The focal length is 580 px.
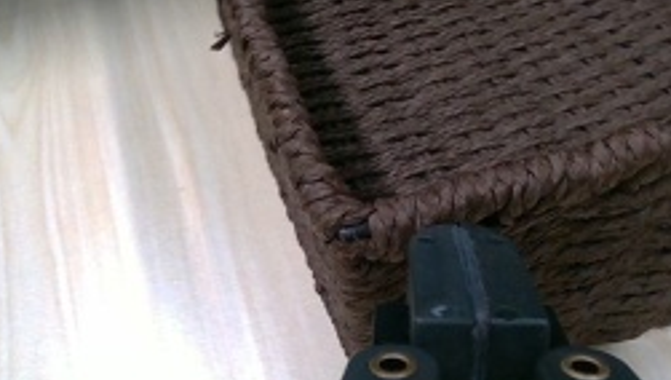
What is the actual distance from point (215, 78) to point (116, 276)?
117 mm

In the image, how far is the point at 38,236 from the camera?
262 millimetres

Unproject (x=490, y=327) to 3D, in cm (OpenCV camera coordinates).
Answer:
(2.1, 1.8, 7.4)

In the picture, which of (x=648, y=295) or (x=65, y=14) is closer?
(x=648, y=295)

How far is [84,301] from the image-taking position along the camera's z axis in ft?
0.789

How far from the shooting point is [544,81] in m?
0.278

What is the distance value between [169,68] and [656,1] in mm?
262

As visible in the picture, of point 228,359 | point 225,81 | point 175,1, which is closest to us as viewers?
point 228,359

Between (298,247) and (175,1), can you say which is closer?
(298,247)

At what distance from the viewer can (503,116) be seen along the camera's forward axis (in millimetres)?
266

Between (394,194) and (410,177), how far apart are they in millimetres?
11

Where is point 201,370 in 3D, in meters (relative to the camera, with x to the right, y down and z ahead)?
(-0.049, 0.067, 0.217)

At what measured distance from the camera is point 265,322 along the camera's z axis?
0.226 metres

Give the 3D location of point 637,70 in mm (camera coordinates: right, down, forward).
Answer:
(148, -59, 274)

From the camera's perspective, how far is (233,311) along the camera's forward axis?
0.230 m

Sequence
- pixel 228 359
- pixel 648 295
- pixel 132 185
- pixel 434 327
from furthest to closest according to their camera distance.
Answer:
pixel 132 185, pixel 228 359, pixel 648 295, pixel 434 327

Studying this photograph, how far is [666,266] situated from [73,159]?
257 millimetres

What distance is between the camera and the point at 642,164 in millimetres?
136

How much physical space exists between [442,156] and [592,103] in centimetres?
7.8

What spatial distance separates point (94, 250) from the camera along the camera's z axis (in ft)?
0.836

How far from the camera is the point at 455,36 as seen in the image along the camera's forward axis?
30.3cm

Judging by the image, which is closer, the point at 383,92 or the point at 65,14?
the point at 383,92
